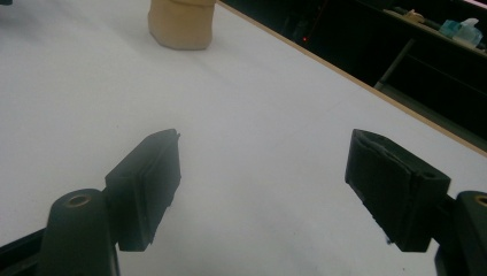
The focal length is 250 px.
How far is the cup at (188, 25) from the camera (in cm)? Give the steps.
True span: about 7.9 cm
Edge pixels: (148, 25), (211, 25)
Span in pixels = 211 - 148 = 63 px
Distance from the camera = focal length * true span / span in pixels = 250 * 7.9 / 63 = 31.3 cm
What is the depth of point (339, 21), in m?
1.602
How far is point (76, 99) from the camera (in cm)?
19.8
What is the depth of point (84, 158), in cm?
16.0
